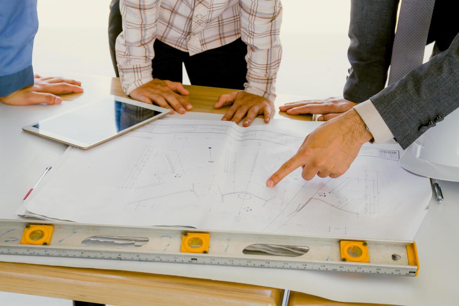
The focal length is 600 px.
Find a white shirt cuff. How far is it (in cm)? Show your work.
Location: (373, 121)
Edge pixels: (361, 103), (387, 140)
Span in the image = √((387 − 361)² + (140 − 103)²) = 45 px
Actual span ≈ 7.0 cm
Depth = focal length × actual span / span in the image = 600 × 7.0 / 45 = 93.3 cm
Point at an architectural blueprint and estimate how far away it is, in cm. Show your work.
Location: (232, 183)
Edge pixels: (50, 175), (430, 194)
Span in the image = √((430 − 50)² + (194 − 175)²) = 380 px
Actual span ≈ 58.1 cm
Depth = focal length × actual span / span in the image = 600 × 58.1 / 380 = 91.7 cm
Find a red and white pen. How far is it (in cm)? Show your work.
Location: (37, 181)
Edge pixels: (22, 201), (50, 165)
Span in the image = √((50 − 22)² + (201 − 165)²) = 46 px
Actual span ≈ 7.2 cm
Depth = focal length × actual span / span in the image = 600 × 7.2 / 46 = 93.9 cm
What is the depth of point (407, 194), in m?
0.908
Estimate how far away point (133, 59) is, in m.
1.260
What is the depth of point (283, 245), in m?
0.798
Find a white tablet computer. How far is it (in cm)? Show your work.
Location: (96, 121)
Edge pixels: (24, 130), (170, 110)
Span in the image = √((170 − 24)² + (130 − 110)²) = 147 px
Actual span ≈ 27.1 cm
Depth = focal length × actual span / span in the image = 600 × 27.1 / 147 = 110.6 cm
